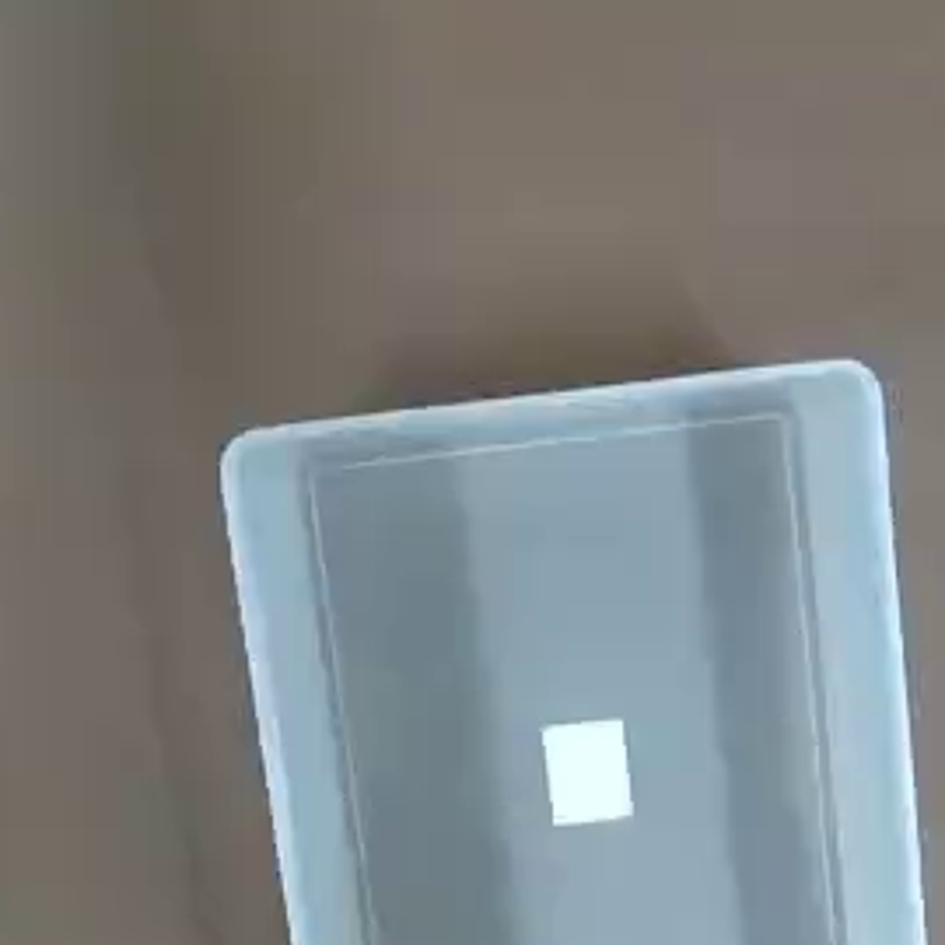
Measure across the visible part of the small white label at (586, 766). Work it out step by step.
Physical size ~ 4.4 cm
Opposite edges: (581, 721), (592, 819)
Apparent size = sqrt((592 - 581)**2 + (819 - 721)**2) = 99 px
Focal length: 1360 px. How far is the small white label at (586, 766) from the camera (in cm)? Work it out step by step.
Distance = focal length * physical size / apparent size = 1360 * 4.4 / 99 = 60.4 cm
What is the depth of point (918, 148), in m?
0.568
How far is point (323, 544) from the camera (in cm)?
59.2
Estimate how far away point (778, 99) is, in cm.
56.6
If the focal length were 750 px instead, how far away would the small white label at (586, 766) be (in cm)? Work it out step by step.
Distance = focal length * physical size / apparent size = 750 * 4.4 / 99 = 33.3 cm
